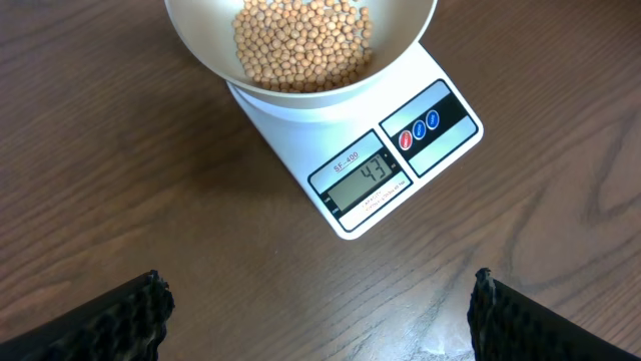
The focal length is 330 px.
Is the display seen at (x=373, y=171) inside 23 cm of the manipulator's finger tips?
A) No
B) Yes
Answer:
B) Yes
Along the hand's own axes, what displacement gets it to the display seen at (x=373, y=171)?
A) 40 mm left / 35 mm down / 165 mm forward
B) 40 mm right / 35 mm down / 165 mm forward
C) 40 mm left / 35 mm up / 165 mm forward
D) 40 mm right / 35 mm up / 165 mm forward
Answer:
B) 40 mm right / 35 mm down / 165 mm forward
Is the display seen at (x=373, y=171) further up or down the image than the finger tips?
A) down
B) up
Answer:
B) up
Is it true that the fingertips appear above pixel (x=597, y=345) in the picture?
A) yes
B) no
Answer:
A) yes
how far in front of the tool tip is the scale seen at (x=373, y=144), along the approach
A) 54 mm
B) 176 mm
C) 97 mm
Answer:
B) 176 mm
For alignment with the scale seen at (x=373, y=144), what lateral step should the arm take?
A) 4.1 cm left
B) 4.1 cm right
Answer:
B) 4.1 cm right
